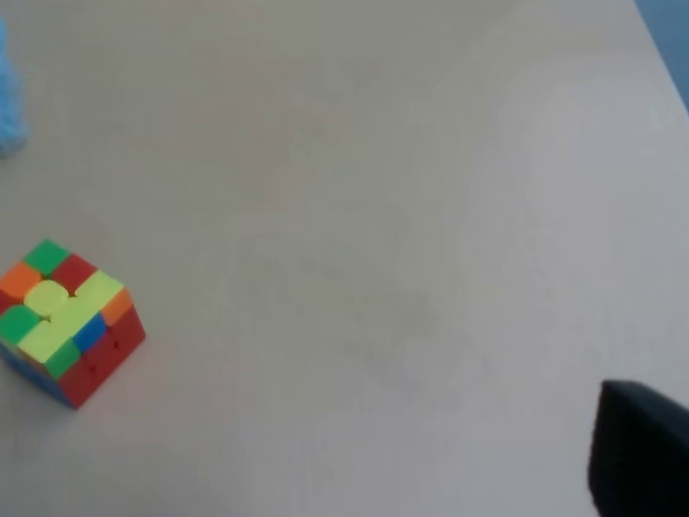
1. dist the cube @ (58, 321) to point (129, 506)? Give it in mm.
96
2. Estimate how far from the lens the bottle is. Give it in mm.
not in view
3. From where this photo was taken, how far away is point (404, 508)? Give it in mm.
354
